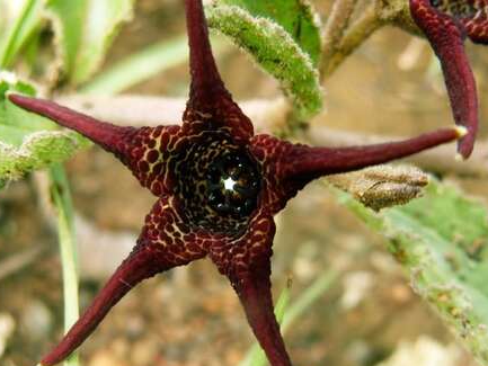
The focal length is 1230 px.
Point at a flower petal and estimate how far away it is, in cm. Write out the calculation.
Location: (327, 160)
Edge pixels: (264, 173), (464, 135)
Span in pixels = sqrt((464 - 264)^2 + (173 - 135)^2) = 204 px
Real span ≈ 1.7 cm
Distance = focal length * real span / span in pixels = 1230 * 1.7 / 204 = 10.2 cm
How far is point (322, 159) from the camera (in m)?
0.100
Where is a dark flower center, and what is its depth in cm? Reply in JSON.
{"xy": [218, 183], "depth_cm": 11.6}
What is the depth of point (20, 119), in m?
0.132
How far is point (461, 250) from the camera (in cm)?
14.8
